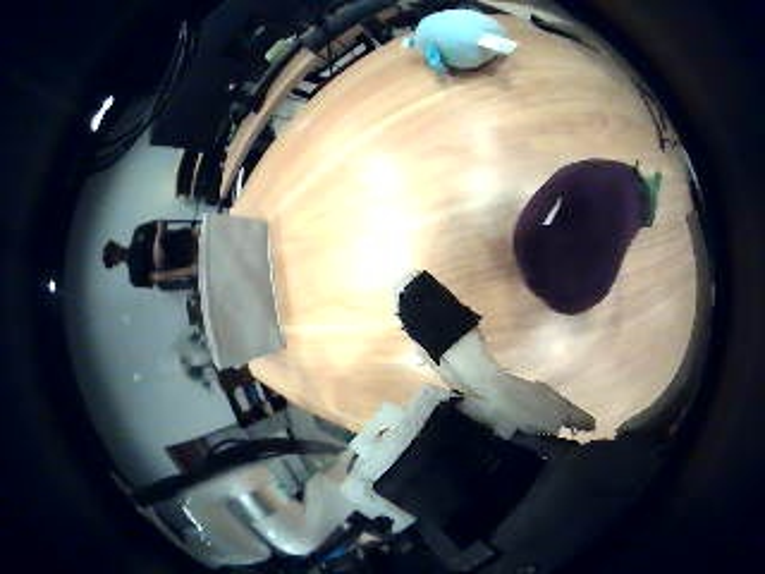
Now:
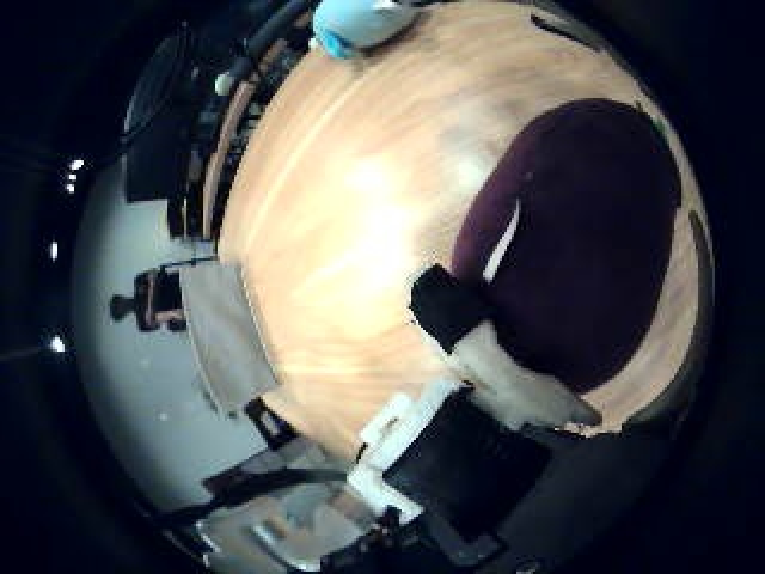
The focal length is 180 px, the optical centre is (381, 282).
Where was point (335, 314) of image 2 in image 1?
[380, 272]
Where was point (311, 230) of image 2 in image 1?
[370, 201]
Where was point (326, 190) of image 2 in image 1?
[392, 172]
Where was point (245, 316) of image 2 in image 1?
[263, 276]
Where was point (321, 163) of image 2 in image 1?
[389, 151]
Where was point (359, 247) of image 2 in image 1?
[417, 219]
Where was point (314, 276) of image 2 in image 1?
[364, 238]
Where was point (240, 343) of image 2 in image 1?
[252, 300]
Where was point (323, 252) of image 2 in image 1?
[380, 219]
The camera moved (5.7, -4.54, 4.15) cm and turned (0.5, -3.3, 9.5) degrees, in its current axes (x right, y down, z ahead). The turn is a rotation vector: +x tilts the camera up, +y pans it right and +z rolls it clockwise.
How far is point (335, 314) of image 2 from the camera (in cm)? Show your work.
Match in image 1: (380, 272)
Lens distortion: small
Corrected for the turn = (380, 272) rotated by (-0.5, 3.3, -9.5) degrees = (389, 273)
Disparity in x = 389 - 335 = 54 px
Pixels from centre = 389 - 381 = 8 px
Depth = (focal length × move right - pixels from centre × move ahead) / disparity = (180 × 5.7 - 8 × 4.15) / 54 = (1026 - 33.2) / 54 = 992.8 / 54 = 18.4 cm
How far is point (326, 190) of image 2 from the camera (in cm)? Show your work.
Match in image 1: (392, 172)
Lens distortion: too large to triangulate
Depth by eye ≈ 16.2 cm
